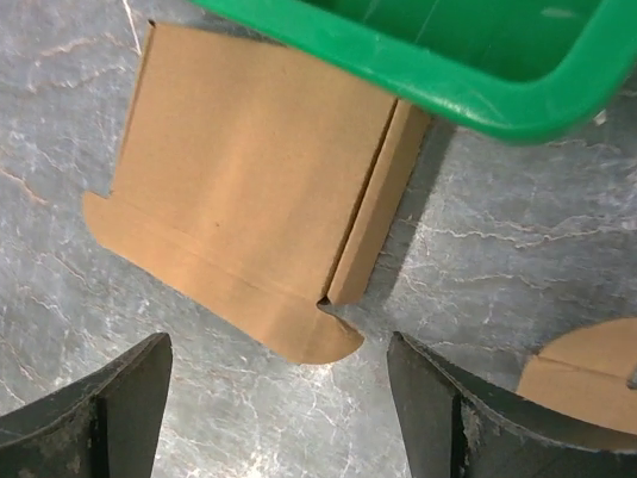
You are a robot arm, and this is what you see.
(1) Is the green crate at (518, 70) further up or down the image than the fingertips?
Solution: In the image, the green crate at (518, 70) appears further up.
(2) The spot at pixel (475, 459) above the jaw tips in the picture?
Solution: No.
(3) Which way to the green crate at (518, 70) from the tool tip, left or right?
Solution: I'd say right.
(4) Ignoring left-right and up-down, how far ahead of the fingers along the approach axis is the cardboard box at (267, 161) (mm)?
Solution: Around 68 mm forward.
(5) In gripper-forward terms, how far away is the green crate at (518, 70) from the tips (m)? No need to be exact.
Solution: 0.07 m or so.
